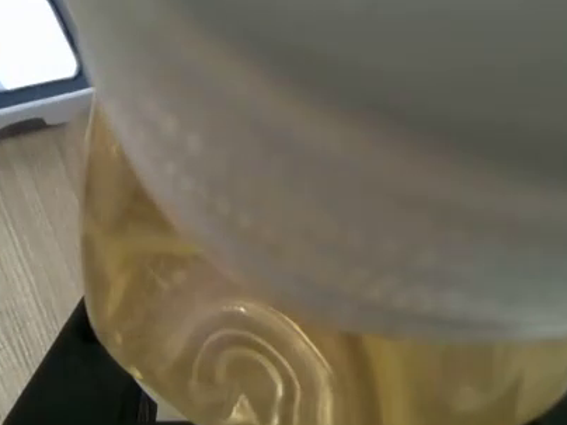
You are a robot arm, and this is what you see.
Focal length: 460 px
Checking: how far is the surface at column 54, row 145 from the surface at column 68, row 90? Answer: 6.1 cm
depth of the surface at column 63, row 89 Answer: 31.5 cm
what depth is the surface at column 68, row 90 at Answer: 31.8 cm
